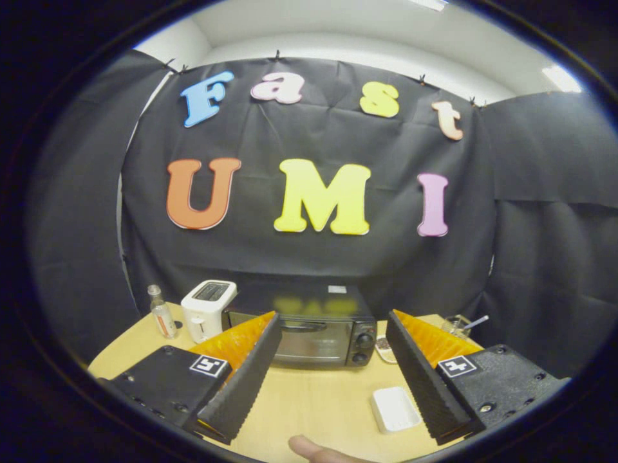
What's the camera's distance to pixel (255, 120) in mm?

About 713 mm.

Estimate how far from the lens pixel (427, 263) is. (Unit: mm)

It's about 755 mm away.

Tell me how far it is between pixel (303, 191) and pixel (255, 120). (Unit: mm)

About 416 mm.

